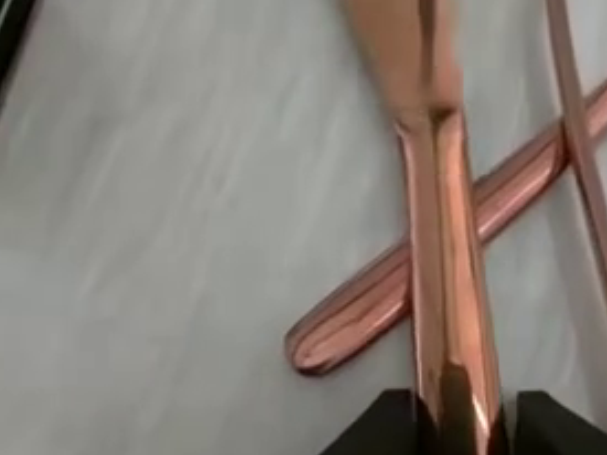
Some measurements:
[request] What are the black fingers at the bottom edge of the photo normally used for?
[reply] They are used for gripping and holding objects.
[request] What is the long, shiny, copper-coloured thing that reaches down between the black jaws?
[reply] It appears to be a piece of cutlery with a polished metal handle.
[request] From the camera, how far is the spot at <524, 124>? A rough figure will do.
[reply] 95 mm
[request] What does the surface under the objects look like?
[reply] Pale grey with faint streaks
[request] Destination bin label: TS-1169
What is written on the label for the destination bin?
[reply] TS-1169
